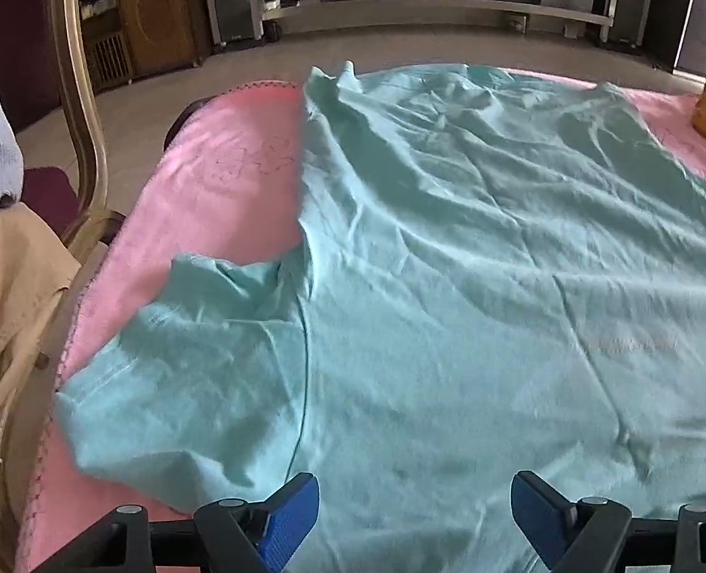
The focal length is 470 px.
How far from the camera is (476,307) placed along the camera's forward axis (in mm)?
237

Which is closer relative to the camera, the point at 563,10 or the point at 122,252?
the point at 122,252

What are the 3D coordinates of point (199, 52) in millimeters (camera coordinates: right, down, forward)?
(-738, -1114, 1929)

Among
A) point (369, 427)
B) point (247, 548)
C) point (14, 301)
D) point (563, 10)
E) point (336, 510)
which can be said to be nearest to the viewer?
point (247, 548)

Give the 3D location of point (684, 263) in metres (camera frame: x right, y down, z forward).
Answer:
(0.215, -0.025, 0.255)

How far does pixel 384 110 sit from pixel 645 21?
231.5 cm

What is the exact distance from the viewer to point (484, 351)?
0.22 meters

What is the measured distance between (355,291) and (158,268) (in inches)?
5.58

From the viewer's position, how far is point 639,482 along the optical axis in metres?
0.16

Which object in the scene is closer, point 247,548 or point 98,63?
point 247,548

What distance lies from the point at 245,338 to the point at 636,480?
0.19m

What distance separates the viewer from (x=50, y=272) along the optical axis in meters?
0.25

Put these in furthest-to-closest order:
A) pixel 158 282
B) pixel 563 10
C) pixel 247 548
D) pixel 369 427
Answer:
pixel 563 10, pixel 158 282, pixel 369 427, pixel 247 548

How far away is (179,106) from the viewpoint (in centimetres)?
157.4

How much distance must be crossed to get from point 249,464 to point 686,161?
0.46 meters

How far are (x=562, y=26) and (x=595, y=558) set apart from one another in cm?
261.7

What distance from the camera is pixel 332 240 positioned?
273mm

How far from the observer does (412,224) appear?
287mm

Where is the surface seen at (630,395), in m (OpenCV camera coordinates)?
(0.131, 0.048, 0.191)

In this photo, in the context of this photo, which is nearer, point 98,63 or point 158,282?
point 158,282

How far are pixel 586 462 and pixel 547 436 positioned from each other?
0.82 inches

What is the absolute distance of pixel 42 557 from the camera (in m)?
0.16

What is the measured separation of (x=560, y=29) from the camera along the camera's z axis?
202.9cm
